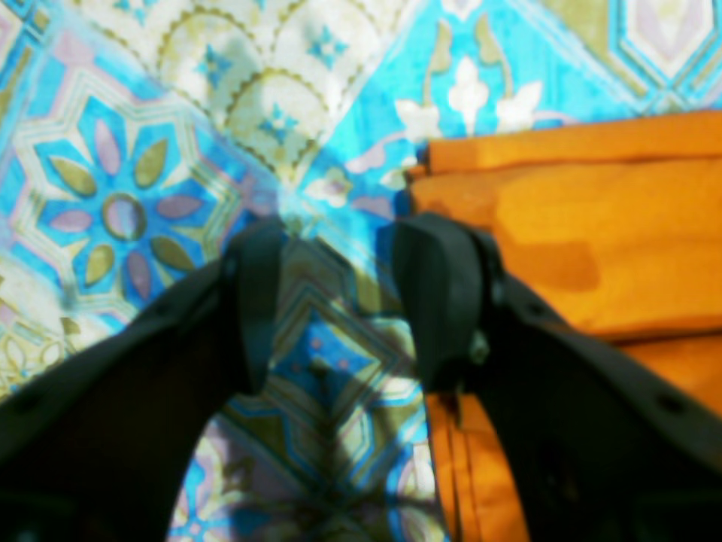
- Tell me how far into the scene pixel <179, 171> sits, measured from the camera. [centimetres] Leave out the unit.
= 14.4
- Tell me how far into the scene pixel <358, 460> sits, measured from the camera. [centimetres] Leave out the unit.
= 16.4
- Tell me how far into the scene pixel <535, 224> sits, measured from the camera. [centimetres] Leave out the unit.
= 11.3
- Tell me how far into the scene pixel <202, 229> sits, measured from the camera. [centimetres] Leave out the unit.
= 14.9
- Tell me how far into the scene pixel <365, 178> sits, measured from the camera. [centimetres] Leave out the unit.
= 14.2
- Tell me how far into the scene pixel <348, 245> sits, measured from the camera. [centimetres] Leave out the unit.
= 14.7
